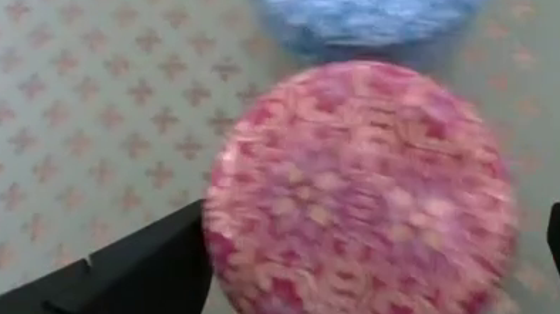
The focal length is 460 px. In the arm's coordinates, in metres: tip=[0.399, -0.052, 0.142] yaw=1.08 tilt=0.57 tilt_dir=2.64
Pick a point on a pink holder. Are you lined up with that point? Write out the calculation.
Pink holder: at (363, 205)
Where the gripper would land: (391, 225)
Gap right in the picture ≈ -0.007 m
Gap up in the picture ≈ 0.003 m
Picture right, in the arm's axes = (cos(yaw), sin(yaw)) = (cos(1.08), sin(1.08)) = (0.471, 0.882)
Picture up, in the arm's axes = (-sin(yaw), cos(yaw)) = (-0.882, 0.471)
Move = gap right × picture right + gap up × picture up = -0.007 × (0.471, 0.882) + 0.003 × (-0.882, 0.471) = (-0.006, -0.005) m
Goal = tip + move = (0.399, -0.052) + (-0.006, -0.005) = (0.393, -0.057) m
Distance to move = √((-0.006)² + (-0.005)²) = 0.008 m
Lined up (within 0.02 m)? 0.008 < 0.02, so yes
